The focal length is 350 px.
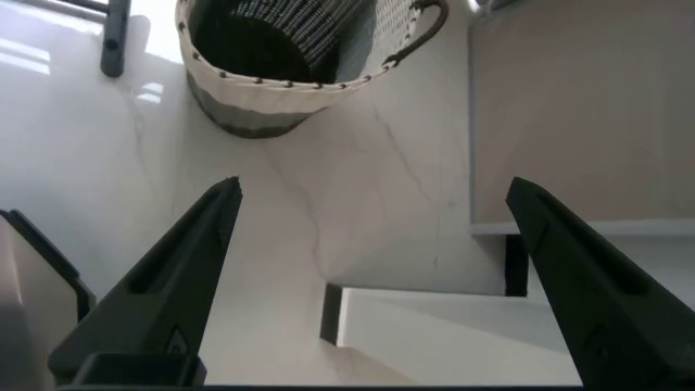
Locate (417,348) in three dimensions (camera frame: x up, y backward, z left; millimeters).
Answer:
(-282, -649, -129)

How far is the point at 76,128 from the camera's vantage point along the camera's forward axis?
68.4cm

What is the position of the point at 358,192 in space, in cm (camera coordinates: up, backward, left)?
(0.8, -102.7, -3.3)

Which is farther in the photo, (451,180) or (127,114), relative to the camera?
(451,180)

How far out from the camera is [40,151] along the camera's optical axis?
2.140 feet

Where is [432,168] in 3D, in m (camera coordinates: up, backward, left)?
(0.090, -1.185, -0.286)

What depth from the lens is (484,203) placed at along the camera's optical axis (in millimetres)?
1236

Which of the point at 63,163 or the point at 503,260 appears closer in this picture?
the point at 63,163

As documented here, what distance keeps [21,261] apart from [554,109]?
1.303m

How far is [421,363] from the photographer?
634 millimetres

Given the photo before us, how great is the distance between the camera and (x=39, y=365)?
0.466m

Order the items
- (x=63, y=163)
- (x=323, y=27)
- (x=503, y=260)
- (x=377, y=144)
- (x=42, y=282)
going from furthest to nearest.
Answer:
(x=503, y=260) > (x=377, y=144) > (x=323, y=27) > (x=63, y=163) > (x=42, y=282)

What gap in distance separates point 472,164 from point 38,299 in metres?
1.220

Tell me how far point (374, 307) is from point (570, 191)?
706mm

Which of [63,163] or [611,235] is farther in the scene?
[611,235]

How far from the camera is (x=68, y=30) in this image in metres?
0.688

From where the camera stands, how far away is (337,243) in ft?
3.217

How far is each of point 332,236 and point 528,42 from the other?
3.023ft

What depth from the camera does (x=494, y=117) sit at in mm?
1235

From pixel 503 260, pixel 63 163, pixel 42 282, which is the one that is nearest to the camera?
pixel 42 282

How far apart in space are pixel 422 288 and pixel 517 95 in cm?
72.1

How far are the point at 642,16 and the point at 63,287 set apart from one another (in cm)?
142.9

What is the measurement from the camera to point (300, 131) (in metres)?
0.941
